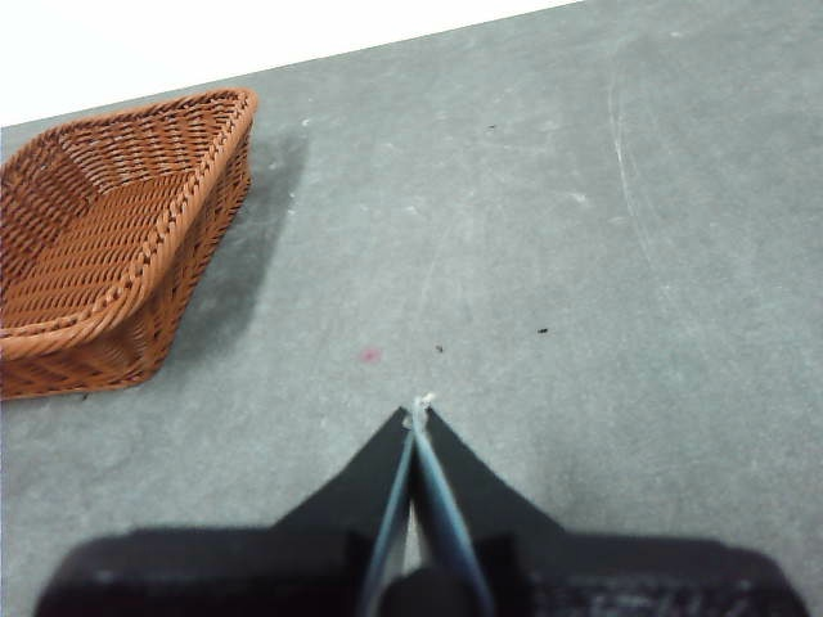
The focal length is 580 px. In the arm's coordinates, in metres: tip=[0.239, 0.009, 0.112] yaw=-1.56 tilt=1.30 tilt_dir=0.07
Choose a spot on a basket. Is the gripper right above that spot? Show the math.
Basket: pixel (104, 257)
Where the gripper would land: below the image
Gap right in the image: about -0.242 m
Gap up in the image: about 0.257 m
Image right, in the arm's axes = (cos(yaw), sin(yaw)) = (cos(-1.56), sin(-1.56)) = (0.011, -1.000)
Image up, in the arm's axes = (-sin(yaw), cos(yaw)) = (1.000, 0.011)
Move = gap right * image right + gap up * image up = -0.242 * (0.011, -1.000) + 0.257 * (1.000, 0.011) = (0.254, 0.245) m
Target = tip + move = (0.239, 0.009) + (0.254, 0.245) = (0.493, 0.254) m
Distance to move = sqrt(0.254^2 + 0.245^2) = 0.353 m
Lined up (within 0.02 m)? 0.353 >= 0.02, so no
